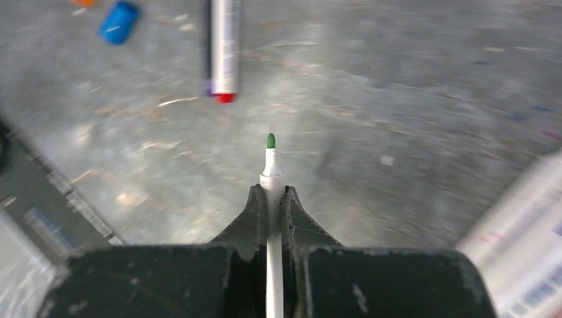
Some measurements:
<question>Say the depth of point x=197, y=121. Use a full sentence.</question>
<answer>Point x=197, y=121 has a depth from the camera of 213 millimeters.</answer>
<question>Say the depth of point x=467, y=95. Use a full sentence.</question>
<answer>Point x=467, y=95 has a depth from the camera of 147 millimeters.</answer>
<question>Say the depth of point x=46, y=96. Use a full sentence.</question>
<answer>Point x=46, y=96 has a depth from the camera of 272 millimeters.</answer>
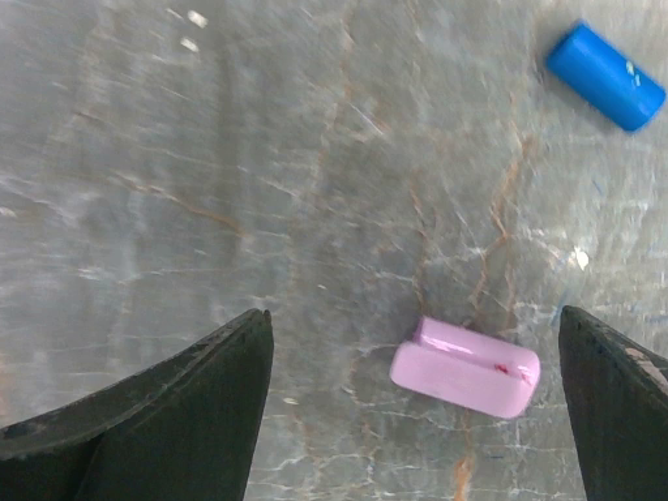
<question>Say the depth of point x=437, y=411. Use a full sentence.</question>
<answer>Point x=437, y=411 has a depth from the camera of 188 millimeters.</answer>
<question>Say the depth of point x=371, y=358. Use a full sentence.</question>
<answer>Point x=371, y=358 has a depth from the camera of 185 millimeters.</answer>
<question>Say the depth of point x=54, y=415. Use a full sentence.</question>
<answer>Point x=54, y=415 has a depth from the camera of 91 millimeters.</answer>
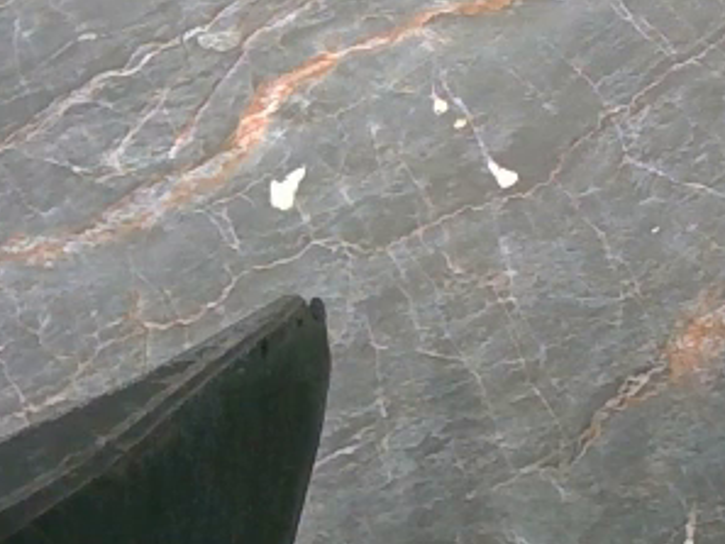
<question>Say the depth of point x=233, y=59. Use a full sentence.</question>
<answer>Point x=233, y=59 has a depth from the camera of 261 millimeters.</answer>
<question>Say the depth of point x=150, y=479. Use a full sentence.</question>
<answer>Point x=150, y=479 has a depth from the camera of 106 millimeters.</answer>
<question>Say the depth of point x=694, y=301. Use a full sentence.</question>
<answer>Point x=694, y=301 has a depth from the camera of 206 millimeters.</answer>
